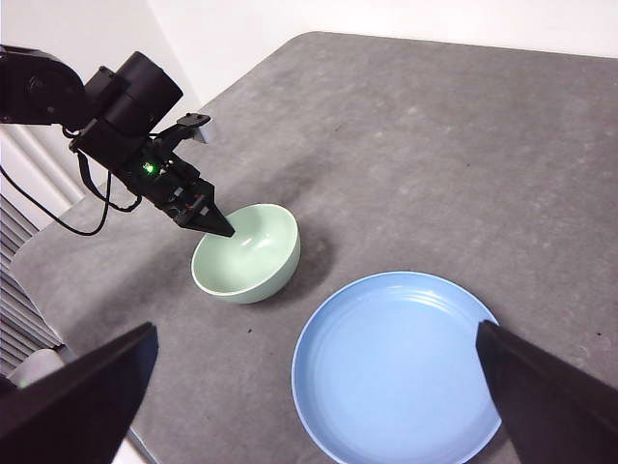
Q: In this photo, does point [405, 92] lie less than 30 cm from the point the shot was taken from? Yes or no?
A: no
Q: In this photo, does the grey table located at [435, 146] lie less than 90 cm from the point the shot was taken from? Yes or no?
A: yes
Q: In this photo, does the wide blue plate located at [395, 367] lie less than 80 cm from the point the shot was taken from? Yes or no?
A: yes
Q: In this photo, does the pale green bowl located at [246, 252] lie less than 80 cm from the point the shot was taken from? Yes or no?
A: yes
Q: In this photo, does point [436, 317] lie less than 93 cm from the point the shot was taken from? Yes or no?
A: yes
Q: In this photo, does point [570, 346] lie less than 20 cm from the point the shot was taken from? Yes or no?
A: no
